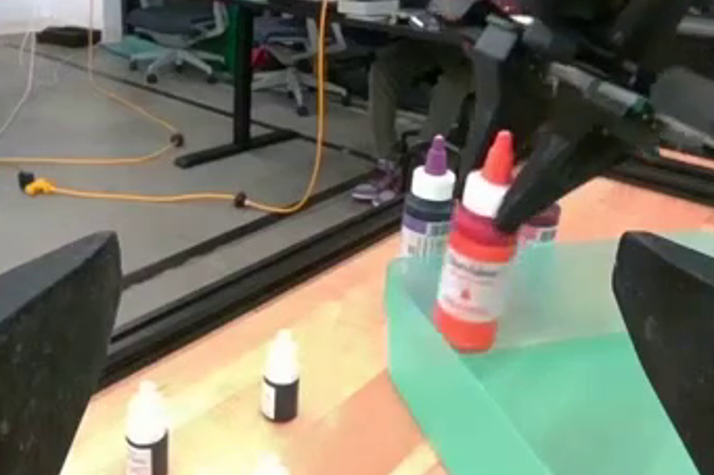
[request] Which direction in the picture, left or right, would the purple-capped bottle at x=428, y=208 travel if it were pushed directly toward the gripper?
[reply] left
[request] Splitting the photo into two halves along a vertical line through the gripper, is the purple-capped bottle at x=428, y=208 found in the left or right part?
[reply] right
